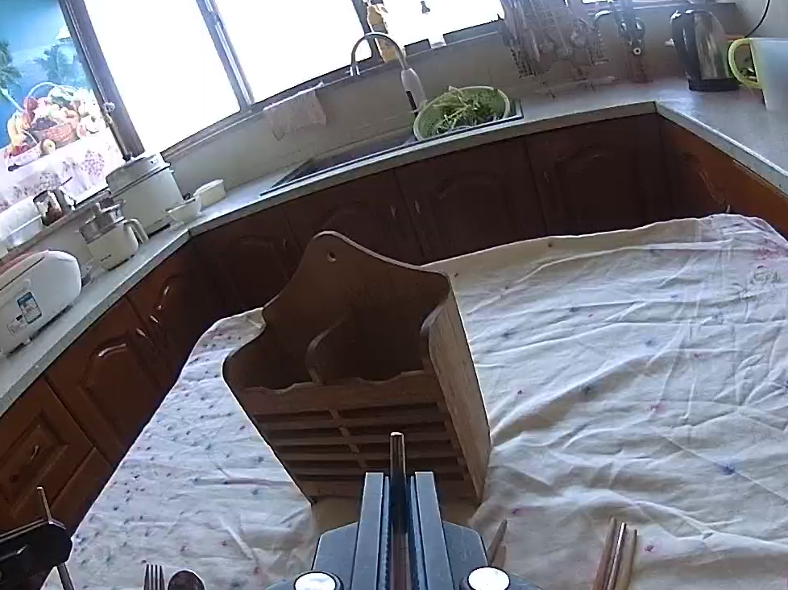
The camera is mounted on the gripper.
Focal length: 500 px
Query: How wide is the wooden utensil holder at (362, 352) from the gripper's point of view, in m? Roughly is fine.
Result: Roughly 0.17 metres.
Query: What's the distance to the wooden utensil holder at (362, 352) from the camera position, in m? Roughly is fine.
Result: Roughly 0.33 metres.
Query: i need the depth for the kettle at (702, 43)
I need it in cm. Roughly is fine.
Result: Roughly 88 centimetres.
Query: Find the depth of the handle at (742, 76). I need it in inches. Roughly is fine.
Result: Roughly 26 inches.
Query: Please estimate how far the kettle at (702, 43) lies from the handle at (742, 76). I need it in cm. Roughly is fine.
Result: Roughly 33 centimetres.
